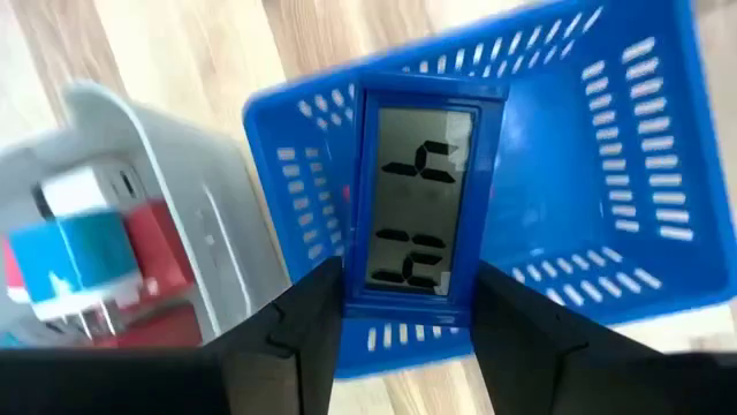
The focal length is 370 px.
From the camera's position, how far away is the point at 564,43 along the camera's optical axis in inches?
5.97

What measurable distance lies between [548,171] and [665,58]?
65 millimetres

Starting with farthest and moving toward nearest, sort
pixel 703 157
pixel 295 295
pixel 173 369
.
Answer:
pixel 703 157, pixel 295 295, pixel 173 369

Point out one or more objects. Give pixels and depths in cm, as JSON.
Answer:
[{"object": "small blue clock", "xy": [420, 208], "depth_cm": 8.9}, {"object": "blue tray", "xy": [599, 173], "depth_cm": 17.4}]

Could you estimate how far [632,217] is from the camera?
162 mm

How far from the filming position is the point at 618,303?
136 millimetres

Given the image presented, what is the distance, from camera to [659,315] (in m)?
0.129

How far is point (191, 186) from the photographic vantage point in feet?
0.441

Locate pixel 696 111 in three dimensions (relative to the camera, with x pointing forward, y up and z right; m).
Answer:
(0.120, 0.032, 0.106)

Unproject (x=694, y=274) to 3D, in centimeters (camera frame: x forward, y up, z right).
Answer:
(13.2, -2.3, 11.6)

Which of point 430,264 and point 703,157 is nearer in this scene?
point 430,264

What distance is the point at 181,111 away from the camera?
0.200m

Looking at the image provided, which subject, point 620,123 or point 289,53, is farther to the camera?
point 289,53

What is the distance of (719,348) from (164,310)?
281 millimetres

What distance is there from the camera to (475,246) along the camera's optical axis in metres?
0.090

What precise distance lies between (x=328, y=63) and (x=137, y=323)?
0.513 feet

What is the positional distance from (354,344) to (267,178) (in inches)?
3.04

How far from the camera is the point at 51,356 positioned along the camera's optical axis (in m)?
0.034
